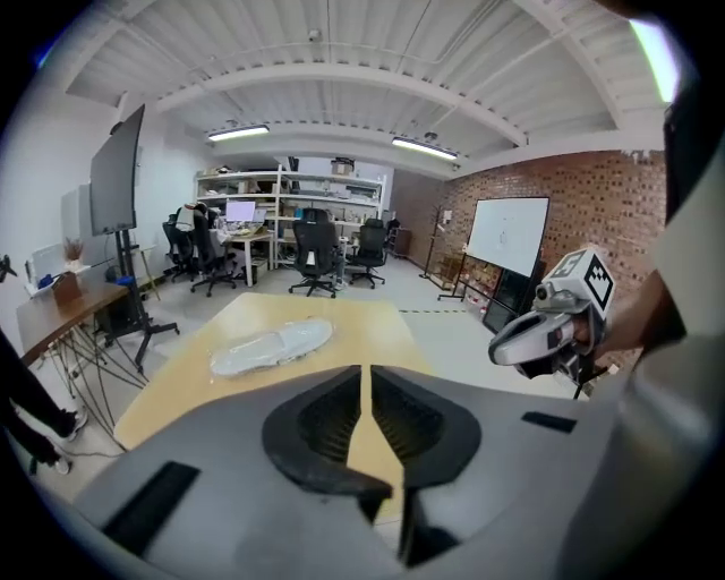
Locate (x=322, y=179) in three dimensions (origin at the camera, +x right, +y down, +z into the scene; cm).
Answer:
(-82.6, -206.6, 302.5)

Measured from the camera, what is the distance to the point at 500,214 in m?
1.855

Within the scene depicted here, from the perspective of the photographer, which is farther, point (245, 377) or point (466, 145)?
point (466, 145)

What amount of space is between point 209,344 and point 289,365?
0.224 metres

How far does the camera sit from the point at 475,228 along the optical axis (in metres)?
2.336

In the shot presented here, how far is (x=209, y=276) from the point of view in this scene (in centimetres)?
211.5

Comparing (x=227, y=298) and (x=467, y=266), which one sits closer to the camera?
(x=227, y=298)

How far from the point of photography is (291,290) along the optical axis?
2350 millimetres

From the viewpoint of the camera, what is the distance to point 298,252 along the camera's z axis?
6.958ft

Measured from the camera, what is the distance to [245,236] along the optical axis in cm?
218.7

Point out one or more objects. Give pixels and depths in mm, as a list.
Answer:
- board [508,235]: 1745 mm
- bagged shoe [272,347]: 344 mm

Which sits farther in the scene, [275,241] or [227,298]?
[275,241]

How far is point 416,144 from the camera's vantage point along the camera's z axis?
2242mm

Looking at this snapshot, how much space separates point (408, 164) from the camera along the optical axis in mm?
3284

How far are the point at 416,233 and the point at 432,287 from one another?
8.470 ft

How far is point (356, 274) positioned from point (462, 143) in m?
3.377

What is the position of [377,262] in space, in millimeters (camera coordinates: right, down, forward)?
(233, -380, 2922)

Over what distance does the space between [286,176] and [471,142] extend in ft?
11.793
